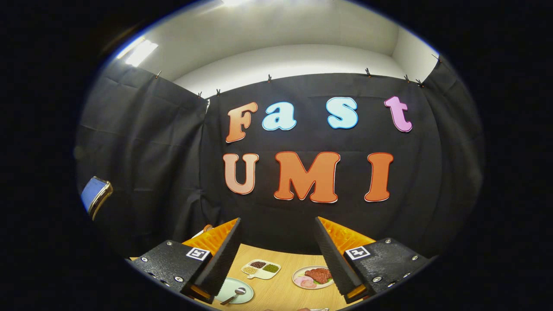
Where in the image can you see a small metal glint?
(319,309)

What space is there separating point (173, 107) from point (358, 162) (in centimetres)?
136.0

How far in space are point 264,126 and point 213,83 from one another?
99.7 cm

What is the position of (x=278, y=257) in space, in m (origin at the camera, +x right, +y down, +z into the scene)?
(-0.011, 0.611, 0.608)

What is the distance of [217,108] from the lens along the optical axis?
1050mm

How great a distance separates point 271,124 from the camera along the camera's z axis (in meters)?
0.835

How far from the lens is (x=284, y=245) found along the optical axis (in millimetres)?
729

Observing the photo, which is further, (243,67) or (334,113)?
(243,67)

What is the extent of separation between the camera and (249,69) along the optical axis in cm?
103.6

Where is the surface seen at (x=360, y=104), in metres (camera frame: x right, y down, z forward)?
(0.453, -0.368, 0.648)

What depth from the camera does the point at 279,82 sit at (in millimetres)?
857

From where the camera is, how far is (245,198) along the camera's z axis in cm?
86.6

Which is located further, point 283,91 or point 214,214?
point 214,214

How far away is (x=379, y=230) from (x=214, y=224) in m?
1.176

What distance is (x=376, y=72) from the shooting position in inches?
25.54

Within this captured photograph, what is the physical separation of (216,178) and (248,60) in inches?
52.61

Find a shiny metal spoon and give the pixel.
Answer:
(237, 292)

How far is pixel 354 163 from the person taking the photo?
25.27 inches

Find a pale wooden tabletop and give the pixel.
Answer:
[277, 293]
